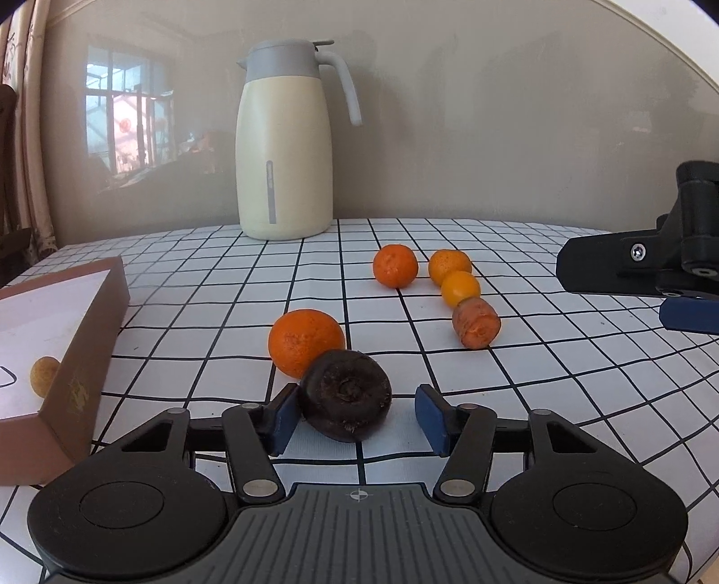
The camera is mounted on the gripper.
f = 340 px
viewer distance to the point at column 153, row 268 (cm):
34
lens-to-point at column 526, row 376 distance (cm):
19
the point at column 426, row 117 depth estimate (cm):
47
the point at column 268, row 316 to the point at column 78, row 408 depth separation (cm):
13
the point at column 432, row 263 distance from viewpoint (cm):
29
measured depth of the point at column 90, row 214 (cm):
49
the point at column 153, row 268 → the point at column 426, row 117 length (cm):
46
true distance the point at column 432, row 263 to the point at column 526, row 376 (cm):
13
